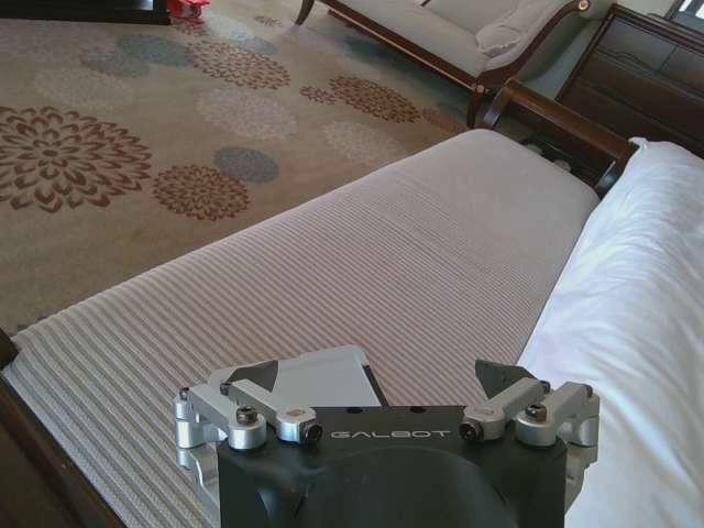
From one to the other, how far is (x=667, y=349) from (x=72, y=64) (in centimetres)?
218.9

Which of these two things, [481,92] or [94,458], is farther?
[481,92]

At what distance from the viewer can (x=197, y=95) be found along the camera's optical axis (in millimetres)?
1925

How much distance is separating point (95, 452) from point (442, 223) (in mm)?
691

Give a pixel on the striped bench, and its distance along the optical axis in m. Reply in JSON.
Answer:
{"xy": [331, 276], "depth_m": 0.656}

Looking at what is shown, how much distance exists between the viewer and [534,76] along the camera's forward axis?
2824mm

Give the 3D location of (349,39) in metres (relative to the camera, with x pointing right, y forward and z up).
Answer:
(-0.041, 3.408, 1.826)

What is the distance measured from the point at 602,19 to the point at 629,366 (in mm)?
2718

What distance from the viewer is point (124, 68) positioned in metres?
1.877

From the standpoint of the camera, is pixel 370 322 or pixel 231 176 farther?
pixel 231 176

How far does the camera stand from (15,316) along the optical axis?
0.933 m

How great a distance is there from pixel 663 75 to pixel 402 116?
1.437 m

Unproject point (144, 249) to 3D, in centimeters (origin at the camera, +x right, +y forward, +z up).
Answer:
(-57.6, 118.5, 5.7)

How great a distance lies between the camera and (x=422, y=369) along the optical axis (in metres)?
0.579

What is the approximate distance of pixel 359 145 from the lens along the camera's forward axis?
6.844 ft

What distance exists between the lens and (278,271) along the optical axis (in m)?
0.632

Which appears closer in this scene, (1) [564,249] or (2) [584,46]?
(1) [564,249]

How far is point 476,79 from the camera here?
2.666 meters
